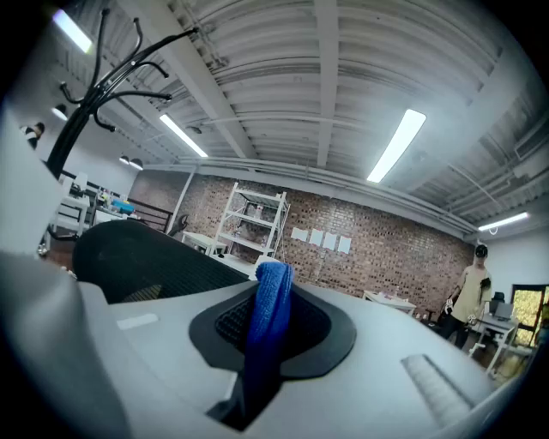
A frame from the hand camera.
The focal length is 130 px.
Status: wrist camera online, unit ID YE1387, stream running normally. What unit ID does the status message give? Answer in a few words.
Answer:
YE1387
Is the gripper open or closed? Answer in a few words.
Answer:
Can't tell from this view
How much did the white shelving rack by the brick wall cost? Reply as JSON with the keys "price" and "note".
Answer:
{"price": null, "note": "The photo doesn't show what the rack cost."}
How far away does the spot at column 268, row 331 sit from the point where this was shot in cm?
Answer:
~7cm
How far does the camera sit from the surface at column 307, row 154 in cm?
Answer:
~241cm
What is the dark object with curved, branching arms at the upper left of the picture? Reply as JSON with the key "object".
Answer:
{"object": "coat rack"}
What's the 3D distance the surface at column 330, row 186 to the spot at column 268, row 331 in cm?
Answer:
~283cm
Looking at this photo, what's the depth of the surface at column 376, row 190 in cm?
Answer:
~202cm
